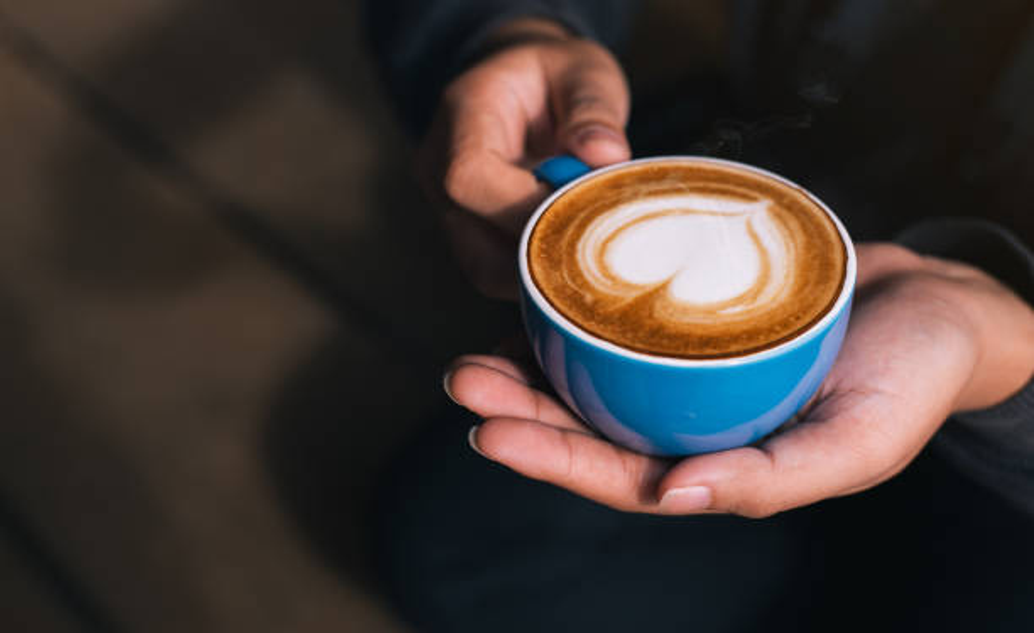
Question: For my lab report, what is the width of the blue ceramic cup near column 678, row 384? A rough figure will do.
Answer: Roughly 87 mm.

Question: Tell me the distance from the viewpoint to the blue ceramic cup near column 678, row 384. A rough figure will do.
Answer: Roughly 384 mm.

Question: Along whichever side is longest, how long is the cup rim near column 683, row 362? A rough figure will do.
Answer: Roughly 98 mm.

